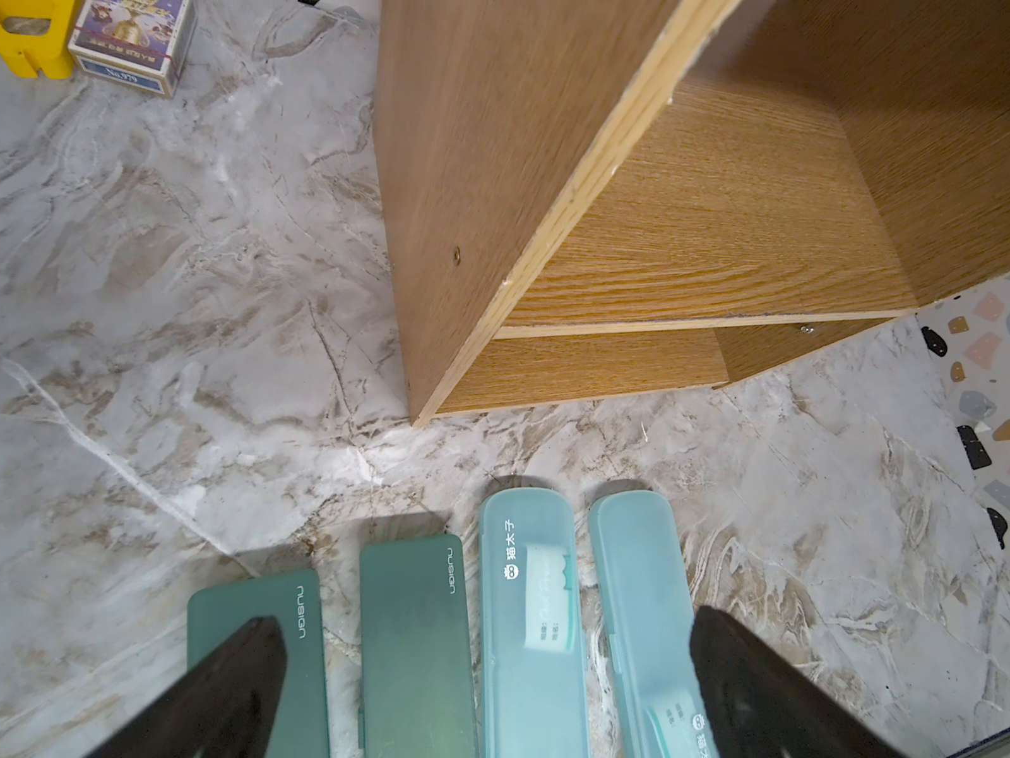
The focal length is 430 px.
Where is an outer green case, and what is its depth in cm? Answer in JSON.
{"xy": [417, 683], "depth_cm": 26.1}
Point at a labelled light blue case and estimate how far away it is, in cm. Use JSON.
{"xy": [535, 698], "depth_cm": 28.7}
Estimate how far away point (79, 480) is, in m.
0.257
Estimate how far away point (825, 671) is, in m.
0.386
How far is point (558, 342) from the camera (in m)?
0.362
